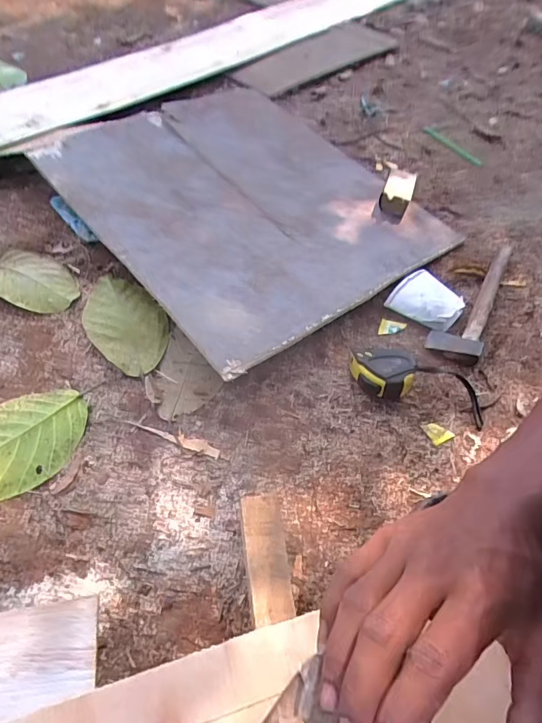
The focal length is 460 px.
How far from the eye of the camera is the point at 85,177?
78.5cm

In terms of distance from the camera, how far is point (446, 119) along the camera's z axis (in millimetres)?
1055

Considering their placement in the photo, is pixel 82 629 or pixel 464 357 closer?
pixel 82 629

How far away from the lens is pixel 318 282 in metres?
0.675

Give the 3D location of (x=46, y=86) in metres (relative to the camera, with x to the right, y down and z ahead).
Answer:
(-0.463, -0.566, 0.950)

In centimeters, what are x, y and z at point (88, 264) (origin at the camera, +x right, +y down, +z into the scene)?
(-28.7, -15.1, 72.4)

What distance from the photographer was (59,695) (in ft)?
1.172

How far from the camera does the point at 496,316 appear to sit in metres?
0.699

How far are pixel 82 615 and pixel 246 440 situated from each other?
0.248m

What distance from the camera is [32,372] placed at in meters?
0.604

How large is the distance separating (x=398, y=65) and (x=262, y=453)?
3.783 ft

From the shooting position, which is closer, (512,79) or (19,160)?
(19,160)

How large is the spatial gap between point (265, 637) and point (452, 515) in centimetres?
21.4

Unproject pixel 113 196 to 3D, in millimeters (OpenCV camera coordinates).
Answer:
(-260, -271, 760)

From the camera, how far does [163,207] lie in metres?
0.751

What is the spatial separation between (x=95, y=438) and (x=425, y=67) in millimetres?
1300

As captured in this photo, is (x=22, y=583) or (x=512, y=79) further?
(x=512, y=79)

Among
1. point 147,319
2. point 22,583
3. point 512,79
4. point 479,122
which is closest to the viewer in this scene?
point 22,583

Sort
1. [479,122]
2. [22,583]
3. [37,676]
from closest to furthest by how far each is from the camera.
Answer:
1. [37,676]
2. [22,583]
3. [479,122]

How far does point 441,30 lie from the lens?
4.664ft

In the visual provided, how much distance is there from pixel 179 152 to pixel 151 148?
52mm

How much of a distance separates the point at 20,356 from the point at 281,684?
0.500 meters

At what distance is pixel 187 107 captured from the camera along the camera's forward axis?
93.2 centimetres
